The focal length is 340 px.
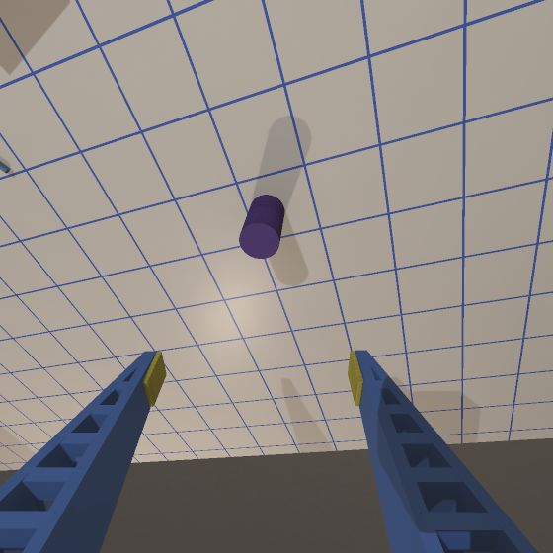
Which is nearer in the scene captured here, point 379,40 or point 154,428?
point 379,40

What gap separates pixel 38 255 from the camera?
0.796 ft

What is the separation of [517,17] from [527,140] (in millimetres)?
55

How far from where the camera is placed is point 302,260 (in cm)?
22.4

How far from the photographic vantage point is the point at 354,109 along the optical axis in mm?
170

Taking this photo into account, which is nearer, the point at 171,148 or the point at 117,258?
the point at 171,148

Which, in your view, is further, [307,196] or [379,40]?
[307,196]

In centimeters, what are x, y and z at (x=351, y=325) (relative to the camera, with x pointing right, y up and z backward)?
(5.5, -3.6, -25.4)

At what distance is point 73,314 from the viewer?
0.275 metres

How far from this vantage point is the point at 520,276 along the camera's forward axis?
216mm

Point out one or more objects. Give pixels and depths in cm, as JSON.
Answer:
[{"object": "cylinder", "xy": [263, 227], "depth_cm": 17.2}]

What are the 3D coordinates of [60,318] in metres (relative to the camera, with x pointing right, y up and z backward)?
(-0.175, -0.034, -0.279)

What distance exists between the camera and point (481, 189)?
7.35 inches

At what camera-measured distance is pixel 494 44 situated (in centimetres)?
15.0

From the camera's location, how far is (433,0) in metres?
0.143

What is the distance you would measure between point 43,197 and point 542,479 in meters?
2.728

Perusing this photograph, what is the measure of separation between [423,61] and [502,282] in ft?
0.471

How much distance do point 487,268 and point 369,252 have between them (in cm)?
7.4
